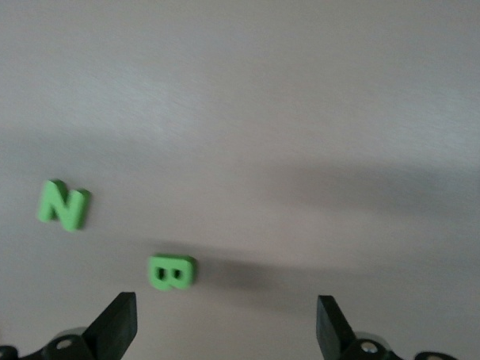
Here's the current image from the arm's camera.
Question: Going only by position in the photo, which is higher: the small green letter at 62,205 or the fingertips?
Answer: The small green letter at 62,205.

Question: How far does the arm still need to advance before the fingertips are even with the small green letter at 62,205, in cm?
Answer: 5.9 cm.

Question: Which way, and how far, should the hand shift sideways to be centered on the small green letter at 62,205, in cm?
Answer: Left 12.2 cm.

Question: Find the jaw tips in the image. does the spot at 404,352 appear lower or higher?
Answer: Lower.

